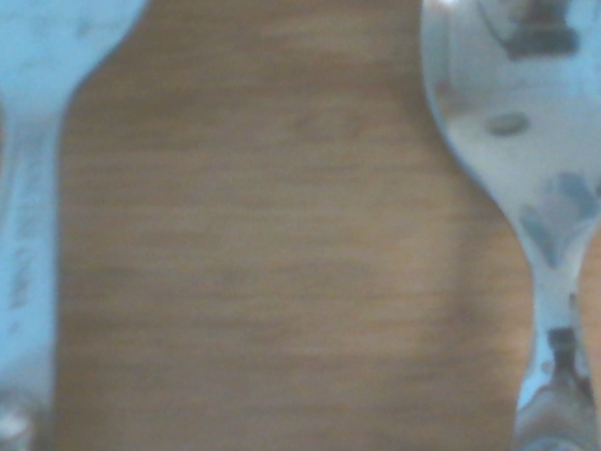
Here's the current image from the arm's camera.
- Estimate the distance between the camera and the point at (229, 47).
A: 60.3 cm B: 37.7 cm C: 23.5 cm D: 14.7 cm
- D
- Are the camera and the point at (568, 232) more than 20 cm apart?
A: Yes B: No
- B
- Guess how far the point at (386, 375) is from the lens.
A: 50.1 cm B: 33.4 cm C: 22.3 cm D: 14.8 cm
- D
- Is the point at (326, 237) farther from the camera than the point at (17, 41), or is it the other way around?
A: the point at (17, 41) B: the point at (326, 237)
- B
- Based on this photo, what's the distance between the point at (386, 375) and the point at (326, 237) in cm?
- 2.0 cm.
- How far away does the point at (564, 278) sit from the point where this was shot?
A: 13.9 cm B: 23.1 cm C: 8.4 cm
- A
